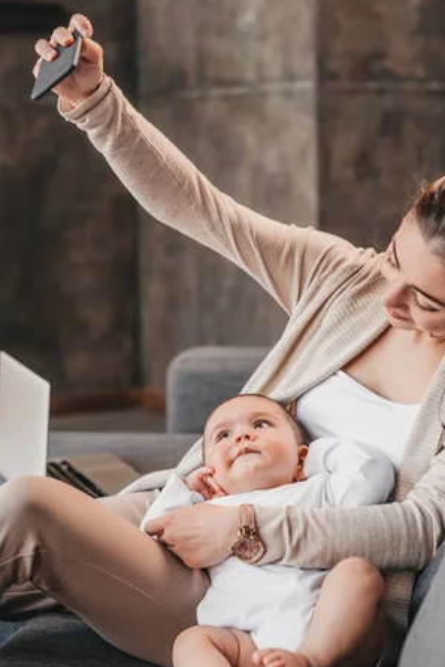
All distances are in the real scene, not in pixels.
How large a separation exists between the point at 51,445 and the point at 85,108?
1090mm

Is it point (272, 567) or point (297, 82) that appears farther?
point (297, 82)

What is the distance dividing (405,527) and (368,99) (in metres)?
3.10

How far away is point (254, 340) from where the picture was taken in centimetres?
511

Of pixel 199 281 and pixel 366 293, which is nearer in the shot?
pixel 366 293

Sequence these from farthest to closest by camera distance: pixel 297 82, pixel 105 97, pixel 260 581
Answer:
1. pixel 297 82
2. pixel 105 97
3. pixel 260 581

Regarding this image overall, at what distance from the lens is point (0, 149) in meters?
5.39

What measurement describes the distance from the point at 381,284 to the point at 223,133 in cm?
288

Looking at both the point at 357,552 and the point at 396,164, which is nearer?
the point at 357,552

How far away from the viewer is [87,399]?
18.5 ft

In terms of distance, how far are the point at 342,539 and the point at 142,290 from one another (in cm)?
387

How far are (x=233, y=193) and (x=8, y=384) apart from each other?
8.15ft

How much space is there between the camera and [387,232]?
484 centimetres

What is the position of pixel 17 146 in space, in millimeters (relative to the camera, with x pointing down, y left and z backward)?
(-757, 832, -5414)

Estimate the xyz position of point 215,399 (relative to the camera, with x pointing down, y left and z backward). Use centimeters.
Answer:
(16, 2, -322)

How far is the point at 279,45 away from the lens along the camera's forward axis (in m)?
4.88

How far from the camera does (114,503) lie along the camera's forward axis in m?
2.27

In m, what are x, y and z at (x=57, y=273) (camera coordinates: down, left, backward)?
(-0.25, 0.68, -5.48)

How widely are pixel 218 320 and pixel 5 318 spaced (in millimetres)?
875

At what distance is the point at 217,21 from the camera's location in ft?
16.9

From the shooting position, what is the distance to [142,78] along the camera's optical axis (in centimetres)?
556

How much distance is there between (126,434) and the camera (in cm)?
323

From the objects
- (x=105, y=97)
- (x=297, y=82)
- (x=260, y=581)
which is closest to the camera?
(x=260, y=581)
